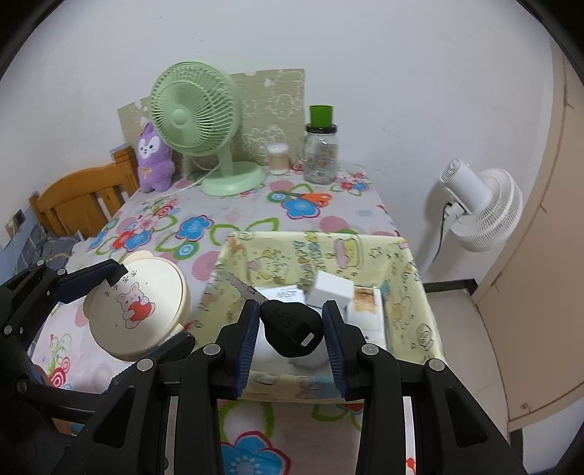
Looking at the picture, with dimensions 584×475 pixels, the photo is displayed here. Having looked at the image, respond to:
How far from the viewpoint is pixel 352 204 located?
456mm

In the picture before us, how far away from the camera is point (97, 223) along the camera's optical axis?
28.73 inches

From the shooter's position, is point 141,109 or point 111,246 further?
point 141,109

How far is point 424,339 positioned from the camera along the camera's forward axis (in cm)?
14.9

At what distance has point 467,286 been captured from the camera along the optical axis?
42.16 inches

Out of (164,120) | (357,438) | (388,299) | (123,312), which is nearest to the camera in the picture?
(123,312)

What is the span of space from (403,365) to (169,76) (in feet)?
1.704

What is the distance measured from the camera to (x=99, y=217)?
28.13 inches

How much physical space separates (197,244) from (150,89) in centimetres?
52.8

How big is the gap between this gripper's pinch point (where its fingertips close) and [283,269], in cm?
13.5

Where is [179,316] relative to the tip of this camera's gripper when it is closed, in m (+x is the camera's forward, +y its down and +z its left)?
(-0.024, -0.001, 0.060)

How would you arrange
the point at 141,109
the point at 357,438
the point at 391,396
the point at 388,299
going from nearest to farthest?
the point at 391,396, the point at 357,438, the point at 388,299, the point at 141,109

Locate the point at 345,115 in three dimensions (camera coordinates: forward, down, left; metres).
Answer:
(0.523, -0.369, -0.150)

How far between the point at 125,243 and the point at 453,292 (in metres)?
1.549

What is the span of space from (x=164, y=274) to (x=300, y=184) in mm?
450

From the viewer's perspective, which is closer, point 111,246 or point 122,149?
point 111,246

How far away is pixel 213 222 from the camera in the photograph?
427 millimetres

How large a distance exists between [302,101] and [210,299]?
1.809 feet

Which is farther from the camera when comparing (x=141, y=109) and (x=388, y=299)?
(x=141, y=109)

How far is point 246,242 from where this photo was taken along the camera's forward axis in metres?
0.244

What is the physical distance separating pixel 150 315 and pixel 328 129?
469 millimetres

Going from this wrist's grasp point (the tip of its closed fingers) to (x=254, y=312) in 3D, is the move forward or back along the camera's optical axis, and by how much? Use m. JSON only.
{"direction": "back", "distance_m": 0.021}

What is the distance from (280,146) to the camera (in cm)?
53.5

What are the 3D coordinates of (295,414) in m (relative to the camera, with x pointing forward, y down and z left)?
(0.186, 0.168, -0.005)

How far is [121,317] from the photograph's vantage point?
0.323 feet

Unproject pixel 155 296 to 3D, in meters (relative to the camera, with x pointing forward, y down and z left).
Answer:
(0.111, 0.027, 0.077)

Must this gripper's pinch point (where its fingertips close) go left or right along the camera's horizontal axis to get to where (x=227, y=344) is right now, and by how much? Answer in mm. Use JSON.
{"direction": "left", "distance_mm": 26}
